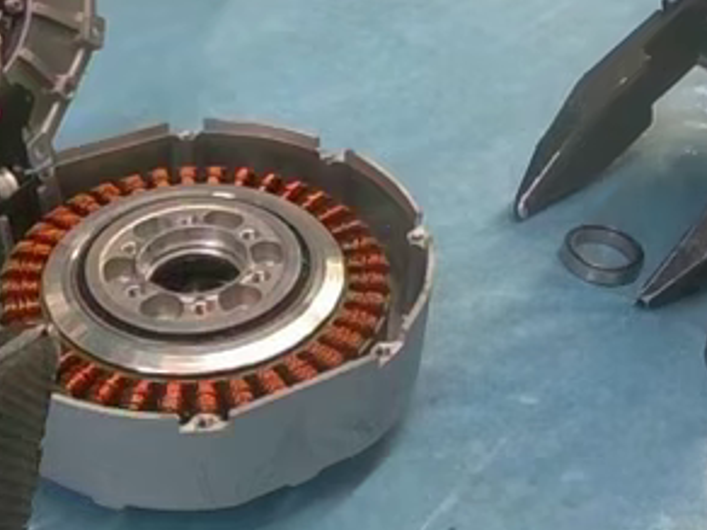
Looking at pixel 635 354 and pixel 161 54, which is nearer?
pixel 635 354

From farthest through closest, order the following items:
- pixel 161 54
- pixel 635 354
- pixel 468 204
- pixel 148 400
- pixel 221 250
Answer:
pixel 161 54, pixel 468 204, pixel 635 354, pixel 221 250, pixel 148 400

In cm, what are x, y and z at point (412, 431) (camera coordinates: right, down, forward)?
(1.2, 3.5, 19.8)

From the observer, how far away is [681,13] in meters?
0.266

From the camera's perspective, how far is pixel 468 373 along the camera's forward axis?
212 mm

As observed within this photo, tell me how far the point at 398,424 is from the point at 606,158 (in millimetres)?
114

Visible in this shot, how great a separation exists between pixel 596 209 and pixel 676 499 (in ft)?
0.319

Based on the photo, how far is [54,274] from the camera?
186mm

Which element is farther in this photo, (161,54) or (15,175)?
(161,54)

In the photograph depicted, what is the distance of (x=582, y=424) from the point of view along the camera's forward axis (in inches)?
8.00

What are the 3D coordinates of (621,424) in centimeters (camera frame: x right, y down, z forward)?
(5.6, 3.4, 20.4)

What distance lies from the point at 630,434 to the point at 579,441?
1.1cm

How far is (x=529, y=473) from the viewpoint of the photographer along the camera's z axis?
19.2 cm

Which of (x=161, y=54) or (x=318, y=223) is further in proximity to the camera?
(x=161, y=54)

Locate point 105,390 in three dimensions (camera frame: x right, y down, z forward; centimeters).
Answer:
(-4.4, 2.2, 16.5)

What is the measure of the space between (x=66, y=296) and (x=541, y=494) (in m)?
0.100

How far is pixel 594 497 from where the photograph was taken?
189mm

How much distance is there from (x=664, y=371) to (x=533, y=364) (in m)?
0.029

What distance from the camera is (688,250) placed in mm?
235

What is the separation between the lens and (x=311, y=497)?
0.599 feet

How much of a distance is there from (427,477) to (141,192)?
8.7cm

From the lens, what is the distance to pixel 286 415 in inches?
6.27

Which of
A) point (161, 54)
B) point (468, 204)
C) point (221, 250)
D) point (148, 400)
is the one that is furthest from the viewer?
point (161, 54)
